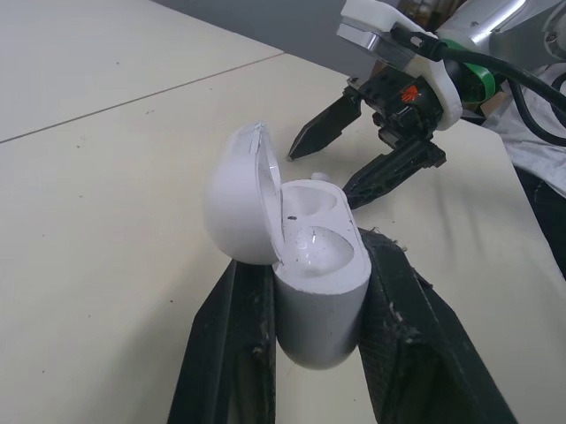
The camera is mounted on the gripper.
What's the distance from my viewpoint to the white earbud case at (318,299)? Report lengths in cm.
Approximately 6.4cm.

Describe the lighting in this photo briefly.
Dim and soft, with gentle shadows

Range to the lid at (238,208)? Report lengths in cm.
The lid at (238,208) sits about 6.2cm away.

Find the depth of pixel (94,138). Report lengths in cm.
The depth is 25.2cm.

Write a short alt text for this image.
Gripper holding an open white earbud case, another robot arm nearby

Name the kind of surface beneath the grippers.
A pale, lightly speckled tabletop

